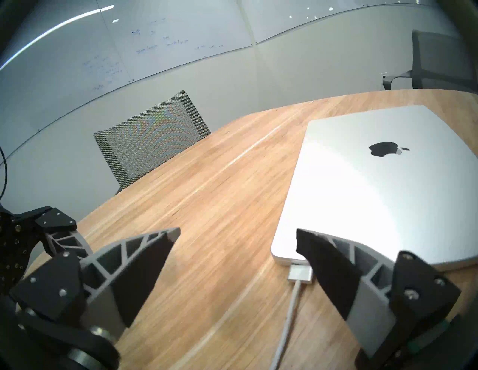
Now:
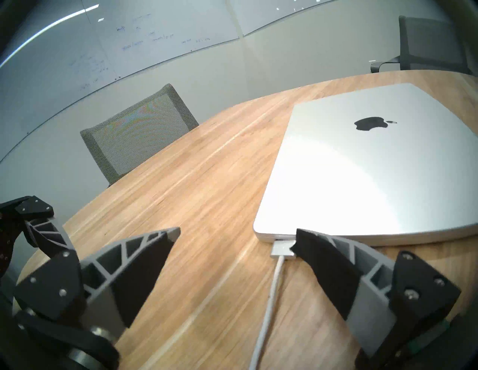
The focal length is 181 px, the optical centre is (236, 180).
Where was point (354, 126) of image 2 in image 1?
[368, 150]
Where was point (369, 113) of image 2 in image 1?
[384, 138]
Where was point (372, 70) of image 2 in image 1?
[384, 85]
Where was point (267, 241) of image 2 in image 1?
[283, 264]
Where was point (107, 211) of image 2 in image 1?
[121, 216]
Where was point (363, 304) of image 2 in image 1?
on the gripper
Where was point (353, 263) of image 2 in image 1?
on the gripper
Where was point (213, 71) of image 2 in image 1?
[225, 78]
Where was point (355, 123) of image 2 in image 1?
[370, 147]
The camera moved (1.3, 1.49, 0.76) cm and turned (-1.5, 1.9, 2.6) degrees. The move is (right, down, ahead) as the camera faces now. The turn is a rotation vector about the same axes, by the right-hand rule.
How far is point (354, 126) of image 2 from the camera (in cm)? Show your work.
In image 1: (368, 150)
Lens distortion: too large to triangulate
Estimated depth ~ 20.2 cm
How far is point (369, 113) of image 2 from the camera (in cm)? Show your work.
In image 1: (384, 138)
Lens distortion: too large to triangulate
Estimated depth ~ 21.0 cm
